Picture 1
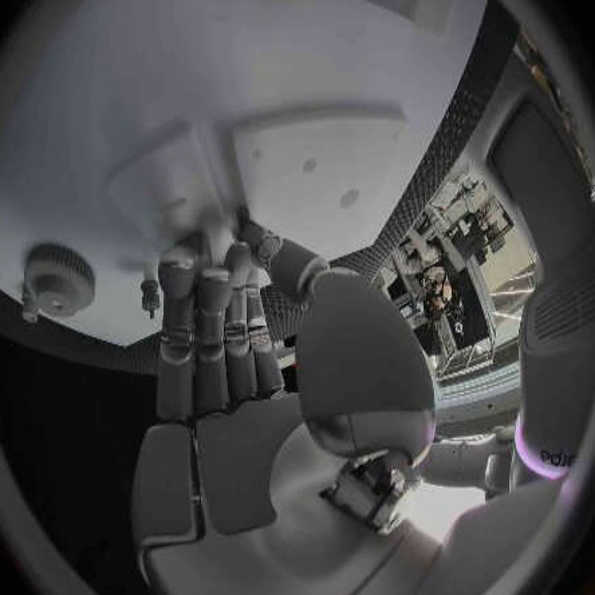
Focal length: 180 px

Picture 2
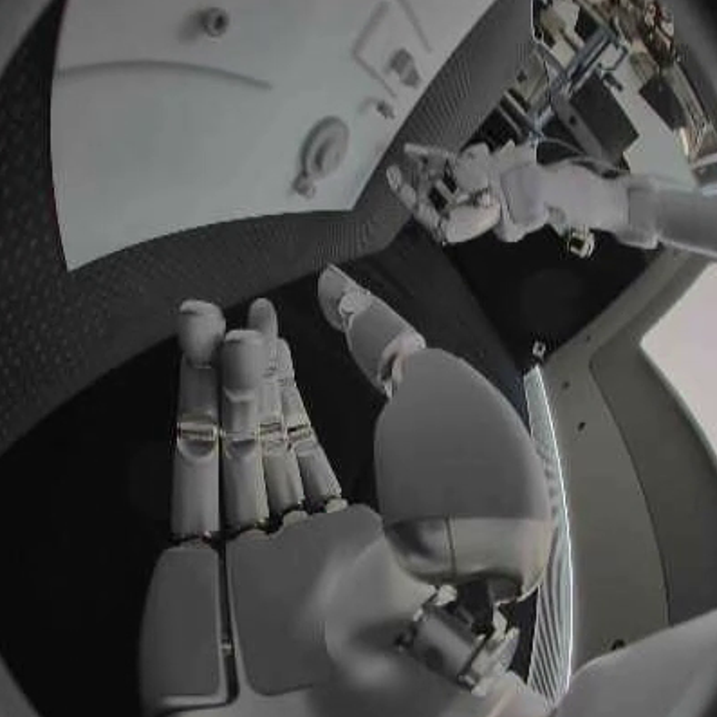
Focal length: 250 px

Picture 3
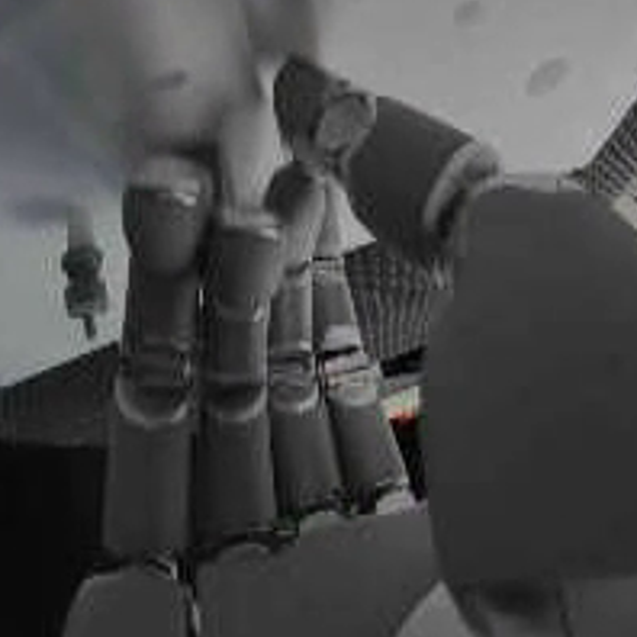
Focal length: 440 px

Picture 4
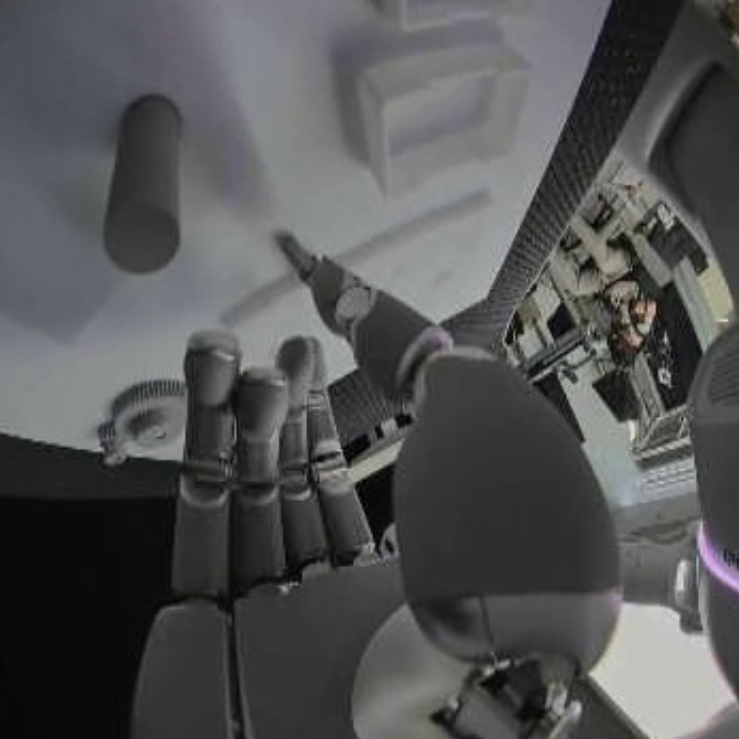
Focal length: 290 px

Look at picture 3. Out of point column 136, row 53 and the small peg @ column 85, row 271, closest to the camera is point column 136, row 53.
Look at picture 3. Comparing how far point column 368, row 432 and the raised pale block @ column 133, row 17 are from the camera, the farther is point column 368, row 432.
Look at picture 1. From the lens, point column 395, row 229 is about 0.247 metres away.
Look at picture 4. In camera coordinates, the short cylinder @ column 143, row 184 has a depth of 0.043 metres.
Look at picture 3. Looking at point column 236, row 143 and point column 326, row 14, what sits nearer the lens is point column 326, row 14.
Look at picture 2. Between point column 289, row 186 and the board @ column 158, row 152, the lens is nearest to the board @ column 158, row 152.
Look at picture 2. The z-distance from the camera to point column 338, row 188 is 0.315 metres.
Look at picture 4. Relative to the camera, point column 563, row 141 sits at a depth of 0.151 metres.
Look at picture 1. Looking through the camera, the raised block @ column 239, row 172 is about 0.085 metres away.
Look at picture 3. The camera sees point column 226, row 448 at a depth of 0.096 metres.
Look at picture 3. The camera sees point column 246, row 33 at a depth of 0.091 metres.
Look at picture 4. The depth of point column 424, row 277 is 0.209 metres.
